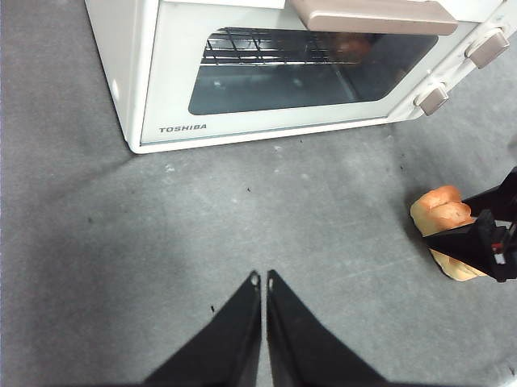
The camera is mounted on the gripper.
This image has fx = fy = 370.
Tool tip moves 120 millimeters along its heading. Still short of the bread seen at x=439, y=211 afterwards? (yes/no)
Yes
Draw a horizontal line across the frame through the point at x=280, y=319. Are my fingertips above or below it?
Above
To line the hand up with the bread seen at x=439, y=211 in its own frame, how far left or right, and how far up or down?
Right: 19.1 centimeters and down: 8.8 centimeters
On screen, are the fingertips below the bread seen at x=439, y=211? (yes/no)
Yes
